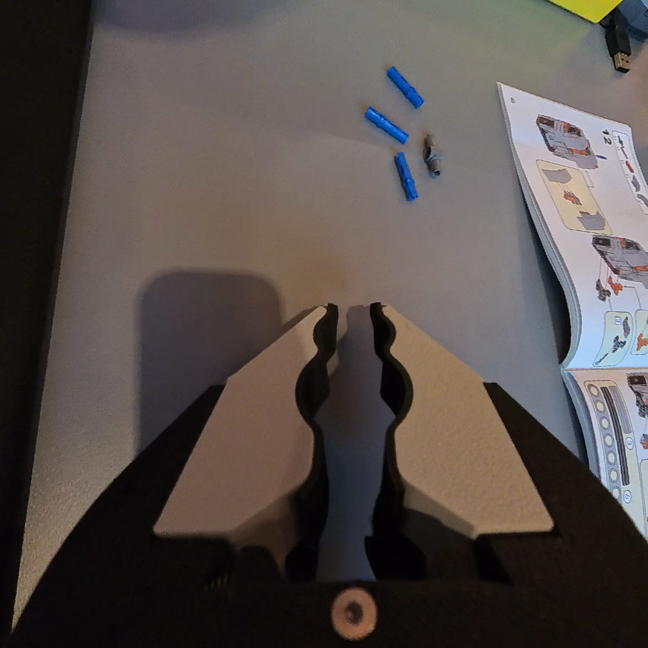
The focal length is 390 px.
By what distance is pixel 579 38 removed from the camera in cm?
29.3

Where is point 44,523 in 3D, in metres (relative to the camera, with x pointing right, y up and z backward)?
(-0.076, -0.056, -0.114)

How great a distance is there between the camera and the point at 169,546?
0.06 metres

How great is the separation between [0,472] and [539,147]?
0.29 meters

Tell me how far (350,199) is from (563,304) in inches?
5.19

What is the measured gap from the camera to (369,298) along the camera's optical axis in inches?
6.62

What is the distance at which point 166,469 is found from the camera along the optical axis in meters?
0.08

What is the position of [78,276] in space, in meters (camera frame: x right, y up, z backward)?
(-0.078, 0.014, -0.137)

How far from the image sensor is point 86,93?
0.514 feet

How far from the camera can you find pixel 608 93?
0.937 ft

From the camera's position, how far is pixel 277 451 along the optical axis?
78 millimetres

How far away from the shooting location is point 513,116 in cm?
23.5

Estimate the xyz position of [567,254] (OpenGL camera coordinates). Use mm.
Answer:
(129, 36, -196)

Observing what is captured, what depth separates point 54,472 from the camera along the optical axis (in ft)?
0.39

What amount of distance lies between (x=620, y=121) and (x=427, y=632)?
368 millimetres
